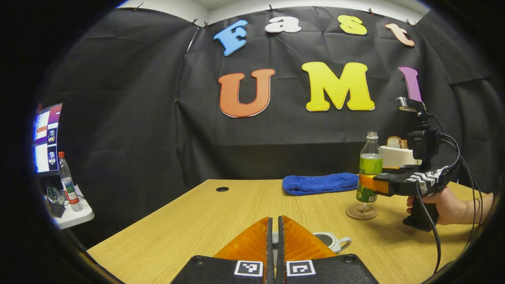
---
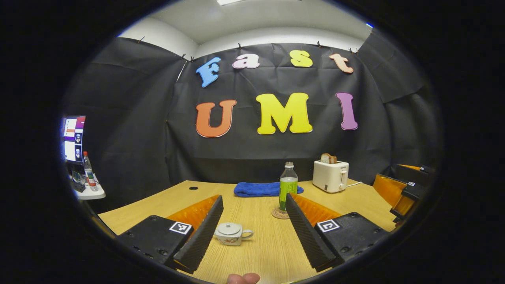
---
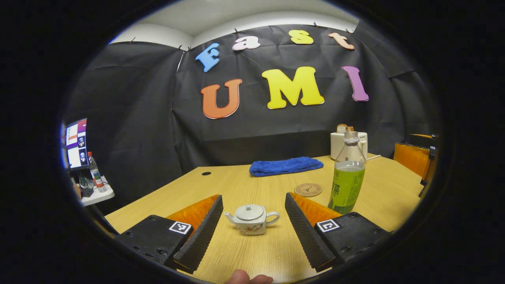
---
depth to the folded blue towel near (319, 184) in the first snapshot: 20in.
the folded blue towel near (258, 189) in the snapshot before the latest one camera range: 23in.
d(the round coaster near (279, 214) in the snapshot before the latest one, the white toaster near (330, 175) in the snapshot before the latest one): 11in.
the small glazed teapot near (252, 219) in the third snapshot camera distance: 7in.
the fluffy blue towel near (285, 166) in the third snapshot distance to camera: 21in.
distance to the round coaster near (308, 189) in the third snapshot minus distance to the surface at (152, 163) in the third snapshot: -12in.
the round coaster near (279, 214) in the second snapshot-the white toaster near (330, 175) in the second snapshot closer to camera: The round coaster.
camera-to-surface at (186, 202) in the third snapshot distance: 13in.
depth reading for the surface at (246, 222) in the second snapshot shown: 13in.
